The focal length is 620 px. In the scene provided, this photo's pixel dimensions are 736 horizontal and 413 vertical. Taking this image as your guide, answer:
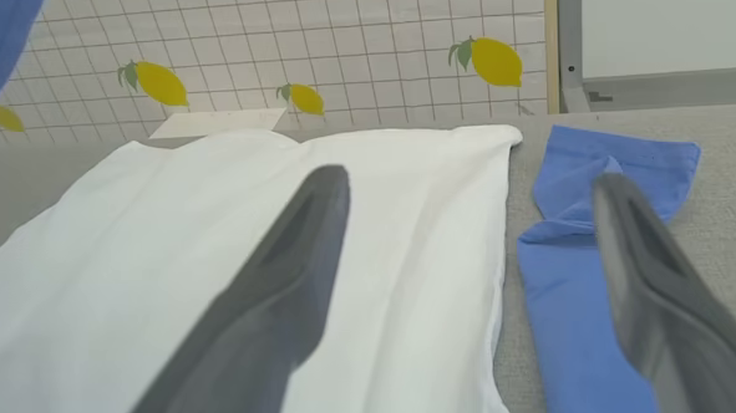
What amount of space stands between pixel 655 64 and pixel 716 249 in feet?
2.89

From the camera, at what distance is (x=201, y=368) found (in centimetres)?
7.3

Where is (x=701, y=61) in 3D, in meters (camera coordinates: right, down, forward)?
(0.622, -0.266, 1.059)

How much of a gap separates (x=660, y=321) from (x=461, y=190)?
323mm

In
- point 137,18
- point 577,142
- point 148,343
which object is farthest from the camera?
point 137,18

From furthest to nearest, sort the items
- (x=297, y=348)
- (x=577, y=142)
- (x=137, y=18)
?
(x=137, y=18) → (x=577, y=142) → (x=297, y=348)

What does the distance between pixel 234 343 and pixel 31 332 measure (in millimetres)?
348

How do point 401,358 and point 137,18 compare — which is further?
point 137,18

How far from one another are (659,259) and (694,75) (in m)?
1.19

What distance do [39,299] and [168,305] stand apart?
0.09 metres

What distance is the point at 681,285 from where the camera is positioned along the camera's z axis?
8.0 cm

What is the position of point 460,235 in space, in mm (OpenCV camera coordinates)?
(55, 17, 364)

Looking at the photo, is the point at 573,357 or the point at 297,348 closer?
the point at 297,348

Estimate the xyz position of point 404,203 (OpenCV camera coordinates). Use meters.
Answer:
(0.025, -0.002, 0.411)

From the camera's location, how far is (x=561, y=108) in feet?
3.25

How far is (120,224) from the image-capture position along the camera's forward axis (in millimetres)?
432

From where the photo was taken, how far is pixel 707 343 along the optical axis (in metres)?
0.07

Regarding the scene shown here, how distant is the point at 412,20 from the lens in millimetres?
953

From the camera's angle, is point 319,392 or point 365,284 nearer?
point 319,392

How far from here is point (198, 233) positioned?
41.7cm

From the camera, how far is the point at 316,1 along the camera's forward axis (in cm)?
96.7

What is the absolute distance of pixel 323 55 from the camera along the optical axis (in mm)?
1022

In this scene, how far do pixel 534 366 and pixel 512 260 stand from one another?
0.240 feet
